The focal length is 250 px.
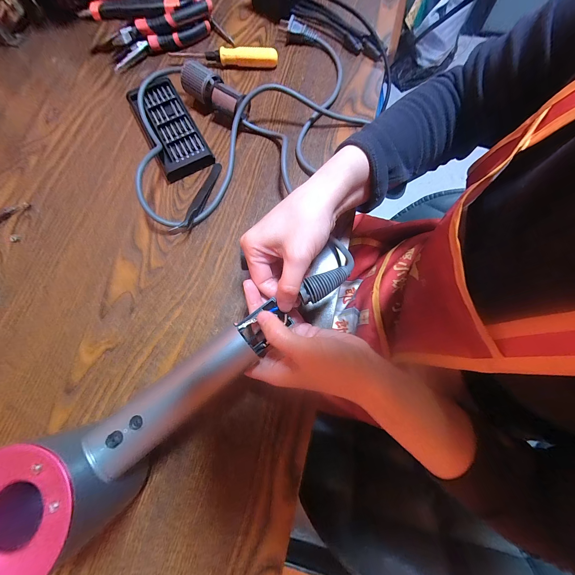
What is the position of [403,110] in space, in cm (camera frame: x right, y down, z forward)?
(10.9, -16.6, 23.5)

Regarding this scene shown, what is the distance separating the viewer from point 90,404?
24.5 cm

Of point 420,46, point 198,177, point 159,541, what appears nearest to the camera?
point 159,541

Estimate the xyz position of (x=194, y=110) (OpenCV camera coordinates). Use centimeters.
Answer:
(-13.0, -24.7, 35.1)

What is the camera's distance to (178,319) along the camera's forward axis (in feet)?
0.882

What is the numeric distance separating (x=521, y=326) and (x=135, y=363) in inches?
12.80

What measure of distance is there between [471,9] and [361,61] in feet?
4.272

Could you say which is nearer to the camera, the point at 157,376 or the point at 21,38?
the point at 157,376

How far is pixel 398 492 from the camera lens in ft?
1.324

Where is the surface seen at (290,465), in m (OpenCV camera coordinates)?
(0.003, 0.162, 0.227)

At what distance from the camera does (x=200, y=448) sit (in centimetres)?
23.3

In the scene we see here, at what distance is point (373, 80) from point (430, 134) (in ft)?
0.594

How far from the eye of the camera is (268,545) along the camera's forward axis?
0.210m

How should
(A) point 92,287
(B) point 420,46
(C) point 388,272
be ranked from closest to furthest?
(A) point 92,287 < (C) point 388,272 < (B) point 420,46

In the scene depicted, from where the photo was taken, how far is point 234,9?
405 mm

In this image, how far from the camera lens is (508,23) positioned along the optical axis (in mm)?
1148

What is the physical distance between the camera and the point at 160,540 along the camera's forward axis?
0.700 ft

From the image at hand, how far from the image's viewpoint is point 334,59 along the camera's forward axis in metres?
0.369

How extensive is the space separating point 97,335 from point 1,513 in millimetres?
141

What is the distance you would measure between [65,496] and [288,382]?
146 mm

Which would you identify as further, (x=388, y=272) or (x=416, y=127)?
(x=388, y=272)

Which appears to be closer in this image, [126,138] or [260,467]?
[260,467]

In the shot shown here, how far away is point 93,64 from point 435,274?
1.832ft
